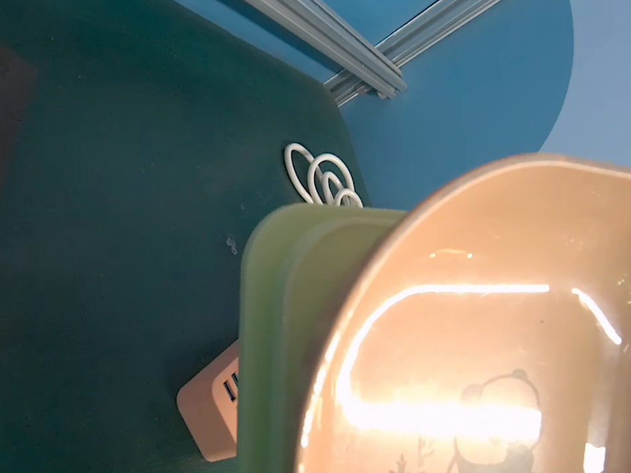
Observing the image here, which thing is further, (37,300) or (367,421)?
(37,300)

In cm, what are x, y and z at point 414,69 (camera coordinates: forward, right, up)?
(65.6, 13.8, 21.6)

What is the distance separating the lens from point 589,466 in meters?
0.162

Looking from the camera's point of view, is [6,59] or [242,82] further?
[242,82]

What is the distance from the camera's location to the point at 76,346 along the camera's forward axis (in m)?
0.215

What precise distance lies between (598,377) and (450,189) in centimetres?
11.2

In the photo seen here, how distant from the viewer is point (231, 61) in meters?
0.452

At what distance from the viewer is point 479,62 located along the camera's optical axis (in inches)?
24.47

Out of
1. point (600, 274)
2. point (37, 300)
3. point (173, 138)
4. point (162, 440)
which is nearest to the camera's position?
point (600, 274)

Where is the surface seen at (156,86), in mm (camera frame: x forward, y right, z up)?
(341, -123, 105)

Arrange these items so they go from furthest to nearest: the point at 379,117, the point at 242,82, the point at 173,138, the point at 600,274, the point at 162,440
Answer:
the point at 379,117 > the point at 242,82 > the point at 173,138 > the point at 162,440 > the point at 600,274

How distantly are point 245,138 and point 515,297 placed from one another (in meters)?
0.325

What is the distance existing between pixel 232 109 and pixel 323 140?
181mm

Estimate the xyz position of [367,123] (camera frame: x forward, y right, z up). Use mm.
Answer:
(688, 76, 154)

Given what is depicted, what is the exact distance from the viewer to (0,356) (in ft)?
0.609

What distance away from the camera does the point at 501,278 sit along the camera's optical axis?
0.471ft

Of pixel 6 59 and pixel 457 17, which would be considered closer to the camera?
pixel 6 59

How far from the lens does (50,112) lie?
0.254 m

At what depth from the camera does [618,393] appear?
6.41 inches

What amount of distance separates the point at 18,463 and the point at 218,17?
1.362ft

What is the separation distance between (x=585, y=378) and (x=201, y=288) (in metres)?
0.229

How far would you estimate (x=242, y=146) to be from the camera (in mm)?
416

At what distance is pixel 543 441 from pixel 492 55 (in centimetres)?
56.2
